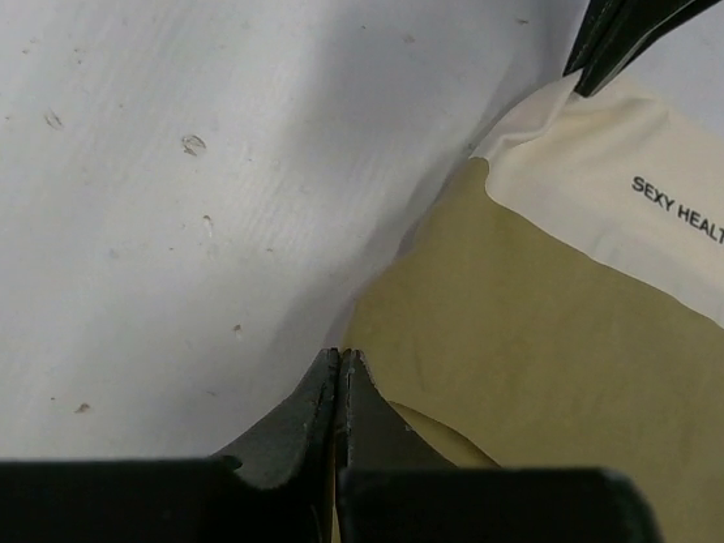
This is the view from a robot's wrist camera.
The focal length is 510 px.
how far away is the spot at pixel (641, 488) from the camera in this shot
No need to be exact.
8 inches

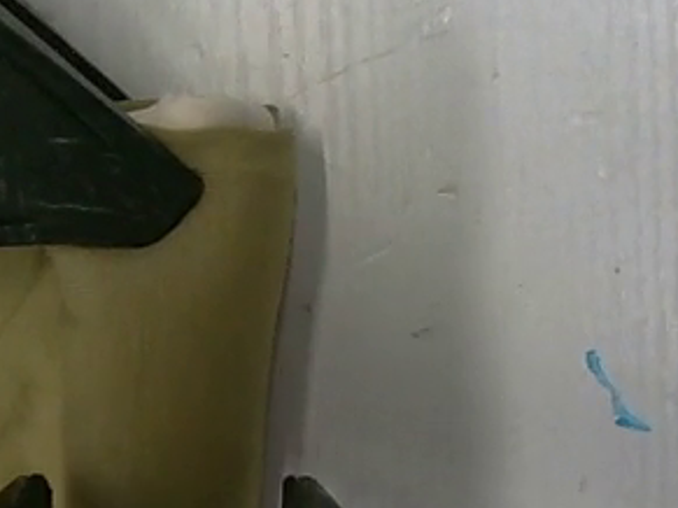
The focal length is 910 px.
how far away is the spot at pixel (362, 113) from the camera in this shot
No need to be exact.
6 inches

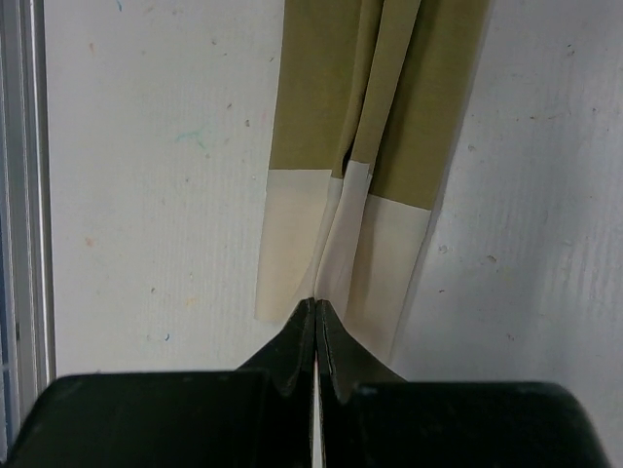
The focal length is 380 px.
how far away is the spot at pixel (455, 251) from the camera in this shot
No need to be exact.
6 inches

